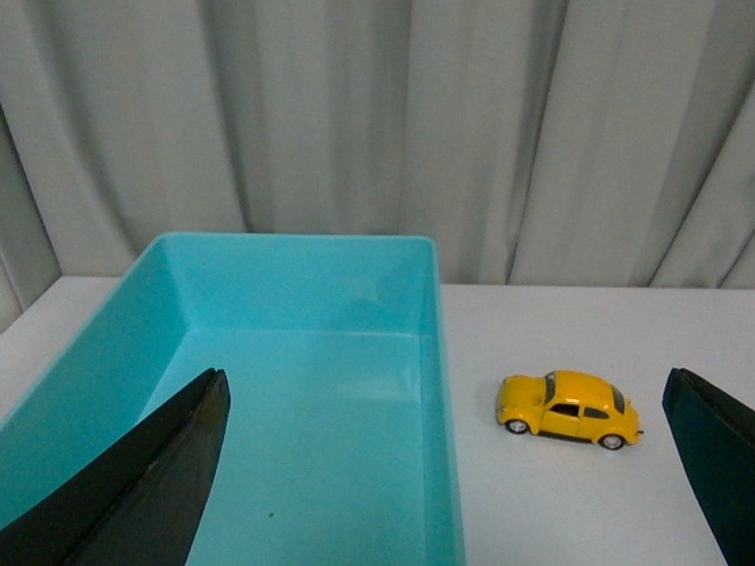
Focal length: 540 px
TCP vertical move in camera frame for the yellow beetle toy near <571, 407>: Down
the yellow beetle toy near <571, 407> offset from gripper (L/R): Right by 12.4 cm
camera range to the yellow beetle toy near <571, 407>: 39.5 cm
